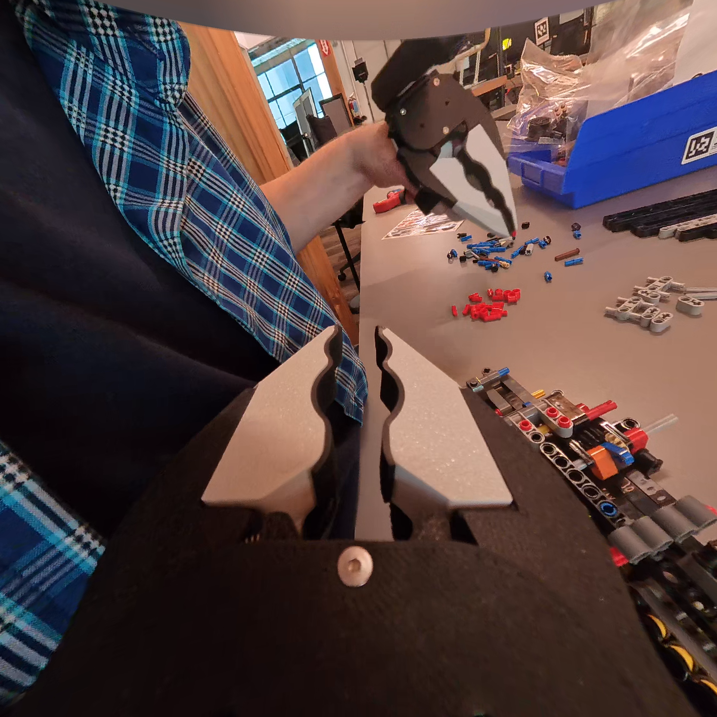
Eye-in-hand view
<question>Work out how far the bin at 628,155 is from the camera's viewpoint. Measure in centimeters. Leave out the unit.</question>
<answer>35.7</answer>
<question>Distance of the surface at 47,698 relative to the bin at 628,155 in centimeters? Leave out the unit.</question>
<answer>56.0</answer>
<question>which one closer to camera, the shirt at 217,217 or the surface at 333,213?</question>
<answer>shirt at 217,217</answer>
